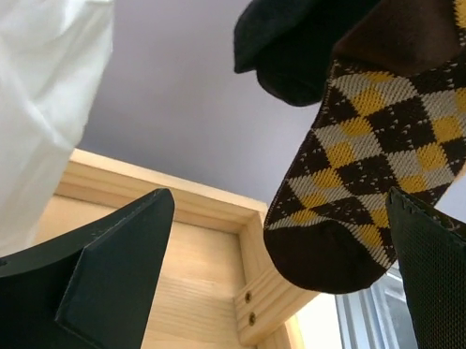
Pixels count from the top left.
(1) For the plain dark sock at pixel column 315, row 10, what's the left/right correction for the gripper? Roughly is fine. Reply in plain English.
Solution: Looks like 0.02 metres to the right.
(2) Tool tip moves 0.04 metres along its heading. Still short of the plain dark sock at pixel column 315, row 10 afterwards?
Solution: yes
